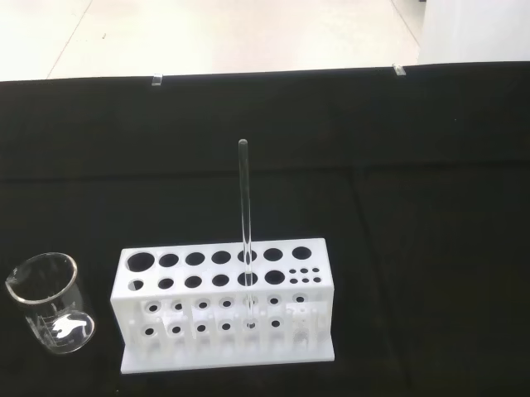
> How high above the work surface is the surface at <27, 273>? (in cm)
It's 8.5cm up.
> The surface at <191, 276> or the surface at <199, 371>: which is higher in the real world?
It's the surface at <191, 276>.
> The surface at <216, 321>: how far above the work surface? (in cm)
It's 3.2cm up.
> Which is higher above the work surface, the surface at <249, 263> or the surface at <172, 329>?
The surface at <249, 263> is higher.
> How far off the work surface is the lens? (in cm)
The camera is at 49.6cm.
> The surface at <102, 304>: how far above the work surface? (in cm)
Its height is 0.0cm.
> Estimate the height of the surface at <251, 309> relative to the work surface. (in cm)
It's 5.2cm up.
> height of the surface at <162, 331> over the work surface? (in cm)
It's 3.3cm up.
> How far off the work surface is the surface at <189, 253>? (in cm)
It's 8.8cm up.
